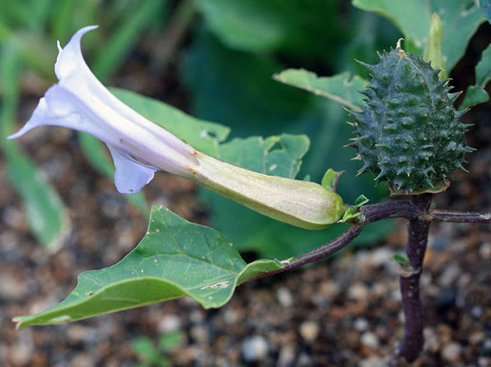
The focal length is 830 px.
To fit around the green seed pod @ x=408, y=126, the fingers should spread 2.9 centimeters.
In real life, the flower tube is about 8.0 centimeters long.
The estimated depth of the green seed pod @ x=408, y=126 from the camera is 20.7 centimeters.
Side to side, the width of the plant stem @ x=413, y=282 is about 0.5 centimeters.
